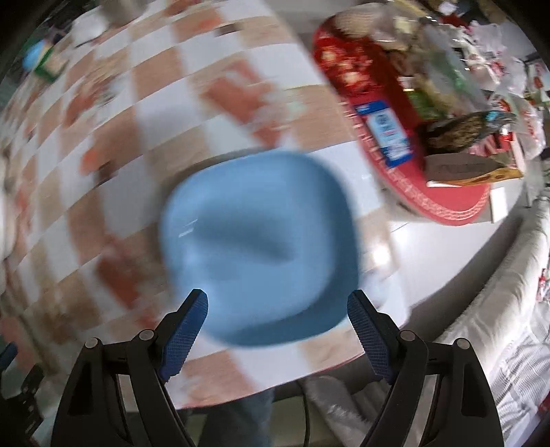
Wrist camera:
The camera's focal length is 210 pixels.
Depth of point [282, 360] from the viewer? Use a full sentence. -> Seen from the camera, point [282, 360] lies at a depth of 183 mm.
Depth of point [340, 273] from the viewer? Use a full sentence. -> Seen from the camera, point [340, 273] lies at a depth of 175 mm.
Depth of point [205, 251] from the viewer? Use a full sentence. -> Seen from the camera, point [205, 251] lies at a depth of 165 mm.
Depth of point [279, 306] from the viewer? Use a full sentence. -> Seen from the camera, point [279, 306] lies at a depth of 175 mm.
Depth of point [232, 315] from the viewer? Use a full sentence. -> Seen from the camera, point [232, 315] lies at a depth of 172 mm.
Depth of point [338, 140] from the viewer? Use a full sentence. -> Seen from the camera, point [338, 140] lies at a depth of 167 mm.
